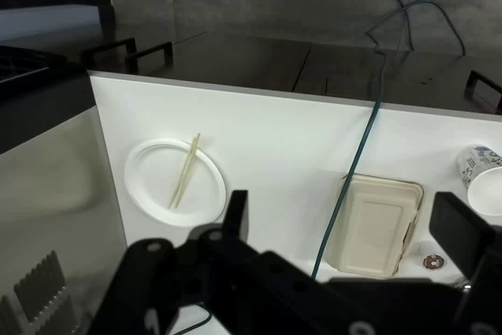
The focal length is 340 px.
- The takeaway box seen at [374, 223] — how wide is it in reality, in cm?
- 14.6 cm.
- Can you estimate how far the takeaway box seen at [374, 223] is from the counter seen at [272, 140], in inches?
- 9.7 in.
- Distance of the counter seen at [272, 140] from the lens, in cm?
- 65.7 cm.
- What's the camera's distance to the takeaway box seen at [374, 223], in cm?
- 62.3 cm.
